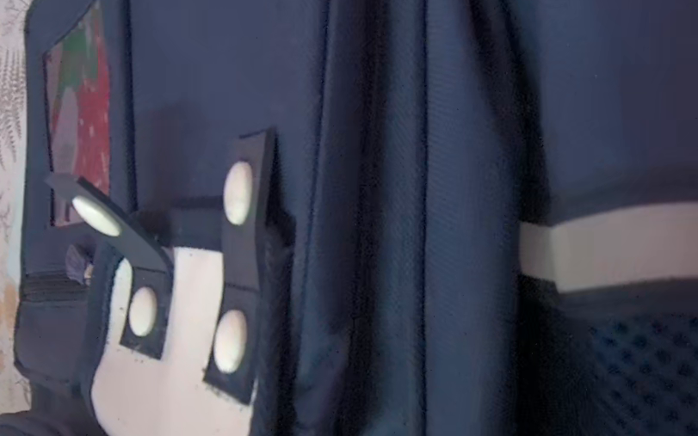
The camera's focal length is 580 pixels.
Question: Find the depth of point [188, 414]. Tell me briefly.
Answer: Roughly 163 mm.

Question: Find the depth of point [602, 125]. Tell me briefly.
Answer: Roughly 84 mm.

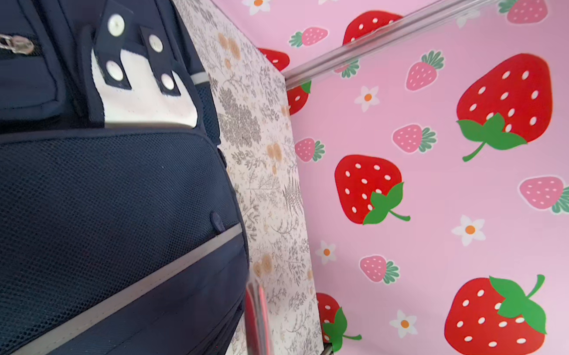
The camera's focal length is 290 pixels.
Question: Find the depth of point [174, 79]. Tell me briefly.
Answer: Roughly 299 mm.

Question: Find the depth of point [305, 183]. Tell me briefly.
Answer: Roughly 869 mm.

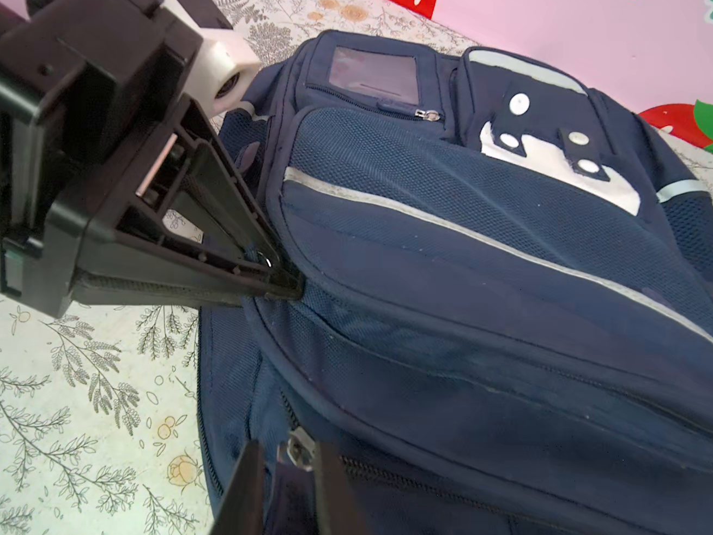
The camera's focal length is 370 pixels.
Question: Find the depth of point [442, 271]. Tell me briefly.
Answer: Roughly 166 mm.

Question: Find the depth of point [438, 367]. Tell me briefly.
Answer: Roughly 153 mm.

